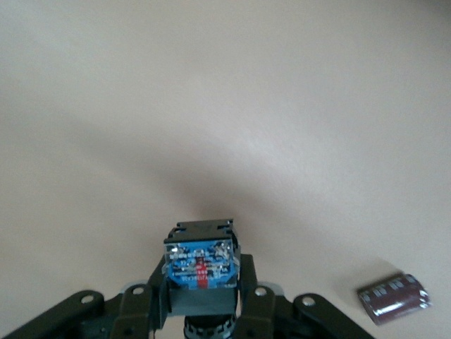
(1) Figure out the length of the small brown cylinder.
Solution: 5.5 cm
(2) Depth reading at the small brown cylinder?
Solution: 24.4 cm
